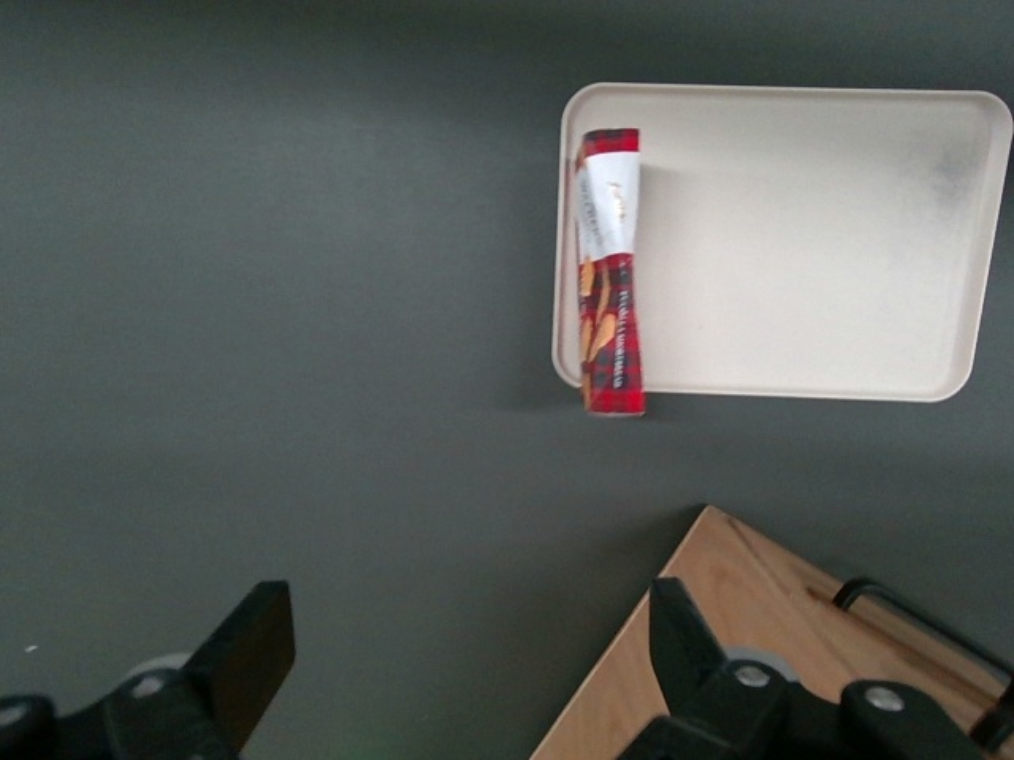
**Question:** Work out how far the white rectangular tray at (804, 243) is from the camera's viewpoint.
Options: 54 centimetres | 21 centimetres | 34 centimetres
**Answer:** 54 centimetres

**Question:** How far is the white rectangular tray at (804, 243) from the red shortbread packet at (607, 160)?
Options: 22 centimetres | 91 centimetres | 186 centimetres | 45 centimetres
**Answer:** 22 centimetres

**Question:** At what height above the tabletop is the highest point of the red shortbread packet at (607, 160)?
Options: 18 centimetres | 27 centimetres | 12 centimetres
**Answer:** 12 centimetres

